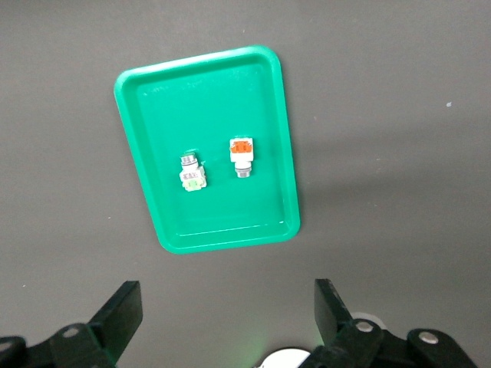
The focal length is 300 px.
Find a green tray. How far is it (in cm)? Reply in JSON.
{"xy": [230, 100], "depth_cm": 48.9}
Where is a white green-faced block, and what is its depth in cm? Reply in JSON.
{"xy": [192, 175], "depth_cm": 50.5}
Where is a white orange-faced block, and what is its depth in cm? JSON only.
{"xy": [241, 153], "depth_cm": 48.8}
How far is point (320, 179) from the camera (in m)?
0.529
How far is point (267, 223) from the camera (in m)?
0.562
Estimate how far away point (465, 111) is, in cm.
47.8
